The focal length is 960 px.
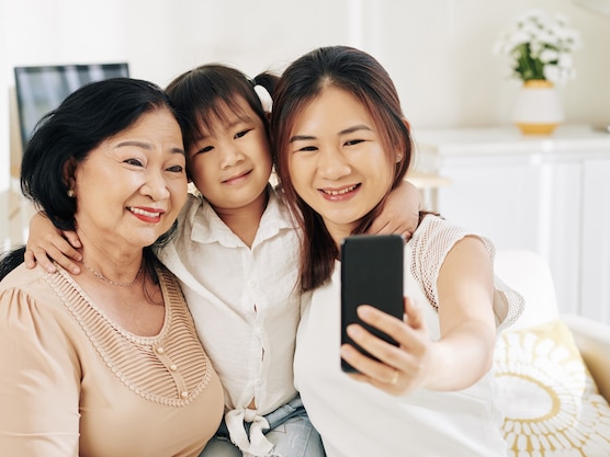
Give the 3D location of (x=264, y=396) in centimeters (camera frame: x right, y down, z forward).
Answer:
(-7, 28, 159)

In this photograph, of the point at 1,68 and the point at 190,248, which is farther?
the point at 1,68

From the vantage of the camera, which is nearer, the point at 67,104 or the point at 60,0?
the point at 67,104

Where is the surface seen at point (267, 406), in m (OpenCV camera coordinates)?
(-0.06, 0.30, 1.60)

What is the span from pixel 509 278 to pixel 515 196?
1.18 meters

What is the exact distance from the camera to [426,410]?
58.0 inches

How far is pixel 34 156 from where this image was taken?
1449 mm

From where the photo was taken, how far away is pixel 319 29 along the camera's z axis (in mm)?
3336

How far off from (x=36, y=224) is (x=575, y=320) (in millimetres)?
1246

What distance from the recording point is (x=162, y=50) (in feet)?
10.3

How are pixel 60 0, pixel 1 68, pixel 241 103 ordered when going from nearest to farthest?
pixel 241 103 → pixel 1 68 → pixel 60 0

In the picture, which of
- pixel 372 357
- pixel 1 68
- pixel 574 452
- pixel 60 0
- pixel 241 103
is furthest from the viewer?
pixel 60 0

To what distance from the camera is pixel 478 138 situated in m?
3.23

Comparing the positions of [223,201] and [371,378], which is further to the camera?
[223,201]

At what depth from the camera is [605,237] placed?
131 inches

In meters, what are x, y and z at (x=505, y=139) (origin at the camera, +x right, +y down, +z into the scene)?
(0.67, -0.30, 3.20)

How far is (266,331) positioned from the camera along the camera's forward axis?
1583 millimetres

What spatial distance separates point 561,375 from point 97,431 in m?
1.02

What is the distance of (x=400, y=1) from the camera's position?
345 centimetres

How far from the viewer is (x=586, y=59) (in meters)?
3.78

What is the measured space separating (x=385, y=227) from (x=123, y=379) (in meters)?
0.46

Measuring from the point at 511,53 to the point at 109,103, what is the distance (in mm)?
2268

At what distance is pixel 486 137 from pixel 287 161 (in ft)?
6.15
